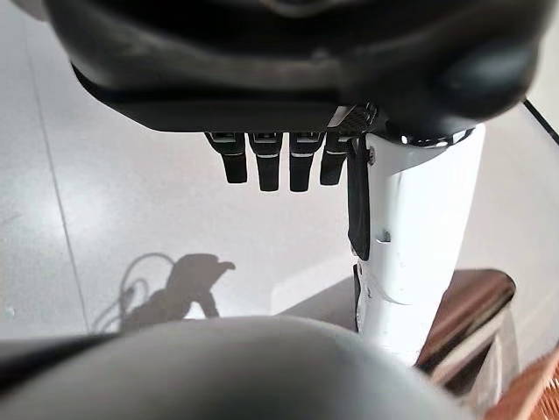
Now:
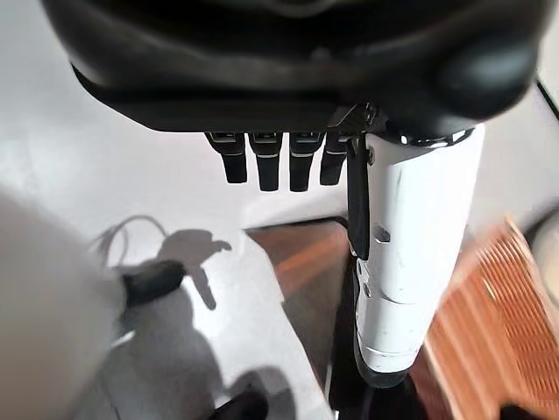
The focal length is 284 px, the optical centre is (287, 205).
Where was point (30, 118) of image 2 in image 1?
[99, 215]
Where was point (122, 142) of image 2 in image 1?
[177, 232]
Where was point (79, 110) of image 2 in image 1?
[141, 205]
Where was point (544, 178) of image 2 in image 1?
out of view
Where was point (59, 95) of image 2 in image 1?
[124, 191]
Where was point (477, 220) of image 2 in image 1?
[529, 293]
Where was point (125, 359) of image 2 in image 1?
out of view
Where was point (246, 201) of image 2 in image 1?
[290, 285]
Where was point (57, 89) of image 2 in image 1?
[123, 186]
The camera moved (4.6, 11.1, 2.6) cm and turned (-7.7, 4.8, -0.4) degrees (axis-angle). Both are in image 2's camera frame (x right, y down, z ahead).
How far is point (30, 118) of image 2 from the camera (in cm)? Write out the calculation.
In image 1: (99, 215)
Lens distortion: small
Without the rotation = (99, 215) rotated by (7.7, -4.8, 0.4) degrees = (62, 175)
Parallax in y = 175 - 118 = 57 px
Pixels from centre = 175 - 205 = -30 px
Depth = (focal length * move down - pixels from centre * move ahead) / parallax = (284 * 11.1 - (-30) * 2.6) / 57 = (3152.4 - (-78)) / 57 = 3230.4 / 57 = 56.7 cm
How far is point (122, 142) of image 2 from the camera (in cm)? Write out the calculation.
In image 1: (177, 232)
Lens distortion: small
Without the rotation = (177, 232) rotated by (7.7, -4.8, 0.4) degrees = (149, 193)
Parallax in y = 193 - 142 = 51 px
Pixels from centre = 193 - 205 = -12 px
Depth = (focal length * move down - pixels from centre * move ahead) / parallax = (284 * 11.1 - (-12) * 2.6) / 51 = (3152.4 - (-31.2)) / 51 = 3183.6 / 51 = 62.4 cm
